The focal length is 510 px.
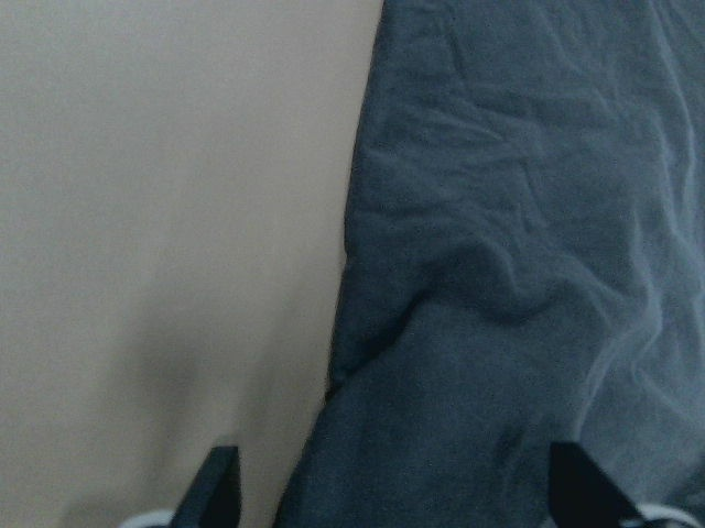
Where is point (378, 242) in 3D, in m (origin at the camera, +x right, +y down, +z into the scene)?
(0.009, -0.008, 0.173)

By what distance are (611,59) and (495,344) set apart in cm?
17.8

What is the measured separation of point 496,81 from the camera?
0.219 metres

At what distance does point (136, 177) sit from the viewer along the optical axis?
0.140 m

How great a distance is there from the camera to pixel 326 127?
0.177m

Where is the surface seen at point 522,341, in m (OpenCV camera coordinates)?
(0.063, 0.028, 0.189)

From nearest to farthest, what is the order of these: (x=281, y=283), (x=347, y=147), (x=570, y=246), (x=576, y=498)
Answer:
(x=576, y=498) < (x=281, y=283) < (x=347, y=147) < (x=570, y=246)

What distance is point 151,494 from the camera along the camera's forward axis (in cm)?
13.2

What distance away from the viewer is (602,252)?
22.6 cm

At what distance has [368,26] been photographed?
0.194 metres

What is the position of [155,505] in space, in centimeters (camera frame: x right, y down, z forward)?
(-5.1, 6.2, 13.2)

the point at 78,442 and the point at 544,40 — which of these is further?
the point at 544,40

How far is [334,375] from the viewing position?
6.61 inches

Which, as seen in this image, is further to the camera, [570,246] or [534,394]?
[570,246]

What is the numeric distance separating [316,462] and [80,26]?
140mm

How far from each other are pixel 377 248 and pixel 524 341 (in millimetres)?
67

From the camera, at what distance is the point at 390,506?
0.525ft

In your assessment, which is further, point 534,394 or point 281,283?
point 534,394

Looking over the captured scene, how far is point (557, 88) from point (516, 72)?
0.028 meters

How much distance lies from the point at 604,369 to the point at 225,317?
15.6 cm

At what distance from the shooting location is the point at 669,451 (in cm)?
24.6

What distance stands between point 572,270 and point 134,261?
16.4cm

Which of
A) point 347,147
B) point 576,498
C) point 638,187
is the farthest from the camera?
point 638,187
